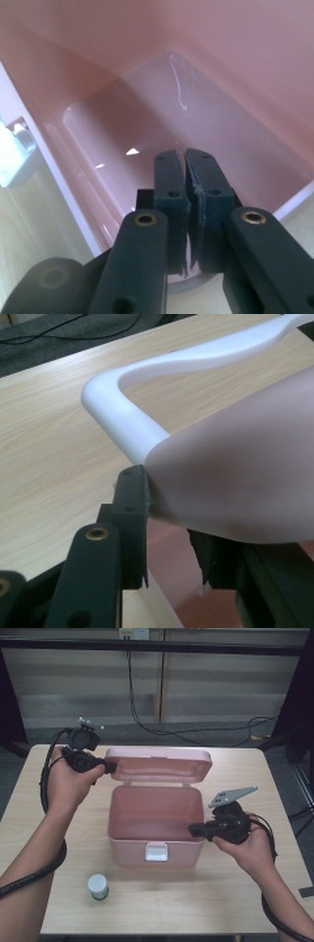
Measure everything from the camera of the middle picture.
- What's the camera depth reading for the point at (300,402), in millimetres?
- 59 millimetres
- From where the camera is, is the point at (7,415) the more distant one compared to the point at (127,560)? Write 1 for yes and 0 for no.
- 1
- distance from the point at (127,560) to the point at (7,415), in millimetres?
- 351 millimetres
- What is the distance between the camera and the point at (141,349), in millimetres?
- 448 millimetres
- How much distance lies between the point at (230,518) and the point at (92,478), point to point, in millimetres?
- 280 millimetres
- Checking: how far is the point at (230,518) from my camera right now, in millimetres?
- 73 millimetres
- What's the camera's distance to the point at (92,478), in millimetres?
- 336 millimetres
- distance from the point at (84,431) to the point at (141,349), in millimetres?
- 178 millimetres
